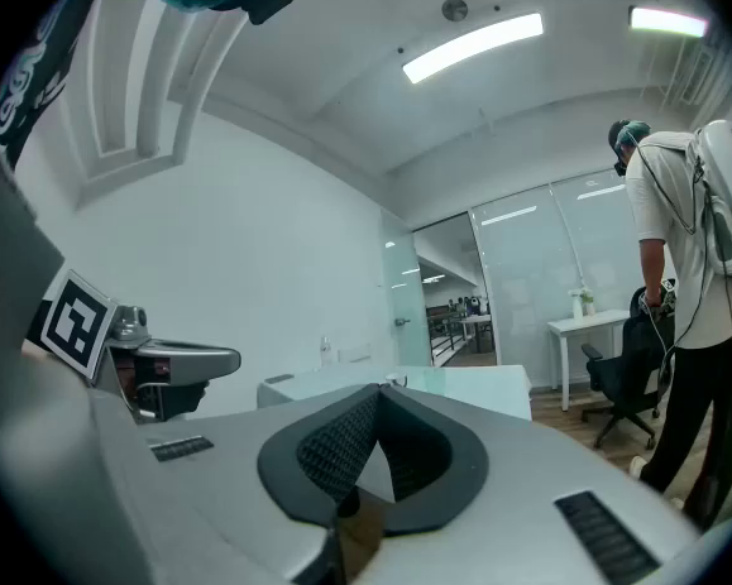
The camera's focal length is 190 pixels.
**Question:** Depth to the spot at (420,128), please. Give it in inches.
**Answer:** 76 inches

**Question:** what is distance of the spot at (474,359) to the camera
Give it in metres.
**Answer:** 3.29 metres

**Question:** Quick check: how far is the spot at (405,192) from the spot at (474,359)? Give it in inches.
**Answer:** 132 inches

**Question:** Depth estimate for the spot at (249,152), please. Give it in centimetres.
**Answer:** 108 centimetres

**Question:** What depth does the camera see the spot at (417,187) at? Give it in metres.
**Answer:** 2.68 metres

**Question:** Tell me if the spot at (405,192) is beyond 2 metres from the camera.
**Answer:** yes

